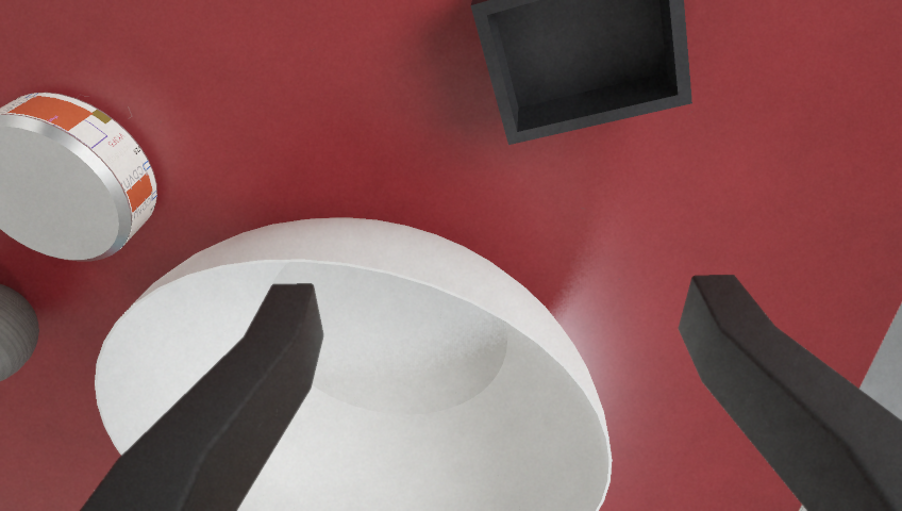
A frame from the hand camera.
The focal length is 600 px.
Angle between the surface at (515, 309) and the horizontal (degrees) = 86
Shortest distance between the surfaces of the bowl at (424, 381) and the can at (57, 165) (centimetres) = 4.1
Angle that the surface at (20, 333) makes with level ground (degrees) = 90
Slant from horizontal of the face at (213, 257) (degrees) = 85
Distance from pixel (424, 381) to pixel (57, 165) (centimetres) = 23.5
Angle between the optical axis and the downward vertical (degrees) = 37
